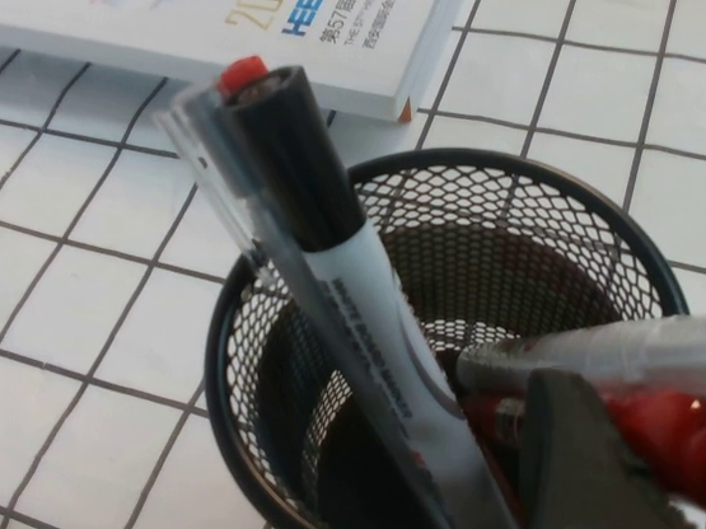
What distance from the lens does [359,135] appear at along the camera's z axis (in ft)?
0.99

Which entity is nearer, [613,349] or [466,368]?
[613,349]

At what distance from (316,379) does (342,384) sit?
0.02 meters

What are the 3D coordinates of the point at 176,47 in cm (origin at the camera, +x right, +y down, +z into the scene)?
(-6.8, -8.4, 30.0)

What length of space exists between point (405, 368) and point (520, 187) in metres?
0.05

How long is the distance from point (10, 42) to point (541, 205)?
0.854 feet

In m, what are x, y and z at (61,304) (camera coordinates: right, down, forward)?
(-0.104, 0.014, 0.279)

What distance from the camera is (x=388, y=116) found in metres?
0.28

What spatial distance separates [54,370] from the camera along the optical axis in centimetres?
26.4

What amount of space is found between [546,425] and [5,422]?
0.21 m

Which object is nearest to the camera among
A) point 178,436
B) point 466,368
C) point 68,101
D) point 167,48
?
point 466,368

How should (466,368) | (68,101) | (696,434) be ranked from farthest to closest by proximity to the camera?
(68,101) > (466,368) > (696,434)

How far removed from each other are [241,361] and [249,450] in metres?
0.02

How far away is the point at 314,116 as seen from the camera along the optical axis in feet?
0.44

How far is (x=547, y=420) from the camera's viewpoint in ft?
0.31

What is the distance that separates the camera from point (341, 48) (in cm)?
28.6

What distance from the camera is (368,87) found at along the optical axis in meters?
0.28

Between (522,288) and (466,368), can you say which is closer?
(522,288)

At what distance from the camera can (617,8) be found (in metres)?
0.32

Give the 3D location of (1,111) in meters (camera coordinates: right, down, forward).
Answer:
(-0.151, -0.066, 0.337)

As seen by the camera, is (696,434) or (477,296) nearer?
(696,434)

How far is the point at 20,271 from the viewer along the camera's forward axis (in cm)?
28.9

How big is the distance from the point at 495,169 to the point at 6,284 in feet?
0.66
